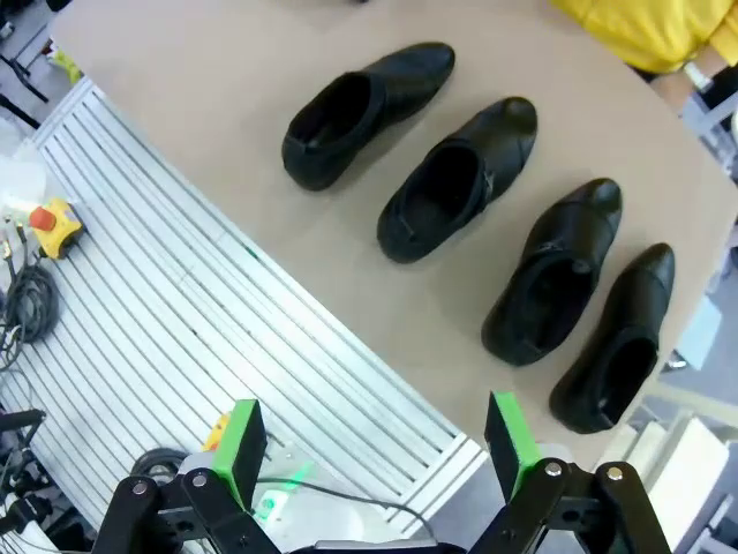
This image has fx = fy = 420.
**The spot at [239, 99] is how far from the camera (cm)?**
49.7 cm or so.

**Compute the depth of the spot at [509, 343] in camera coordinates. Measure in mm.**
About 412 mm.

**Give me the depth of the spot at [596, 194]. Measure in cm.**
Around 44.7 cm.

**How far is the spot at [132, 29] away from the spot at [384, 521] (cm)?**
Looks like 87.6 cm.

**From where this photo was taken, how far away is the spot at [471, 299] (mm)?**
Approximately 477 mm.

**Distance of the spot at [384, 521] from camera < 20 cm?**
No

